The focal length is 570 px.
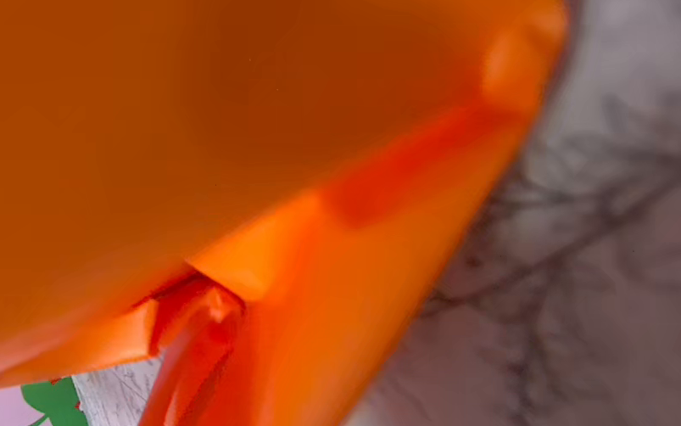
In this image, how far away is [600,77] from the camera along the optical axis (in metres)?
0.054

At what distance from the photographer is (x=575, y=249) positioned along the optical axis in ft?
0.196

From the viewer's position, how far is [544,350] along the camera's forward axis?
6.5cm

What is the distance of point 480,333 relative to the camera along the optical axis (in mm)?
72

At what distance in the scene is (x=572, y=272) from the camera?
0.199ft

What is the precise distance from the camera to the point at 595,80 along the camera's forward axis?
0.178 feet

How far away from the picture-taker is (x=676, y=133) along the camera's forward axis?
2.01 inches

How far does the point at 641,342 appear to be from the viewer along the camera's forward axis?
0.057 meters
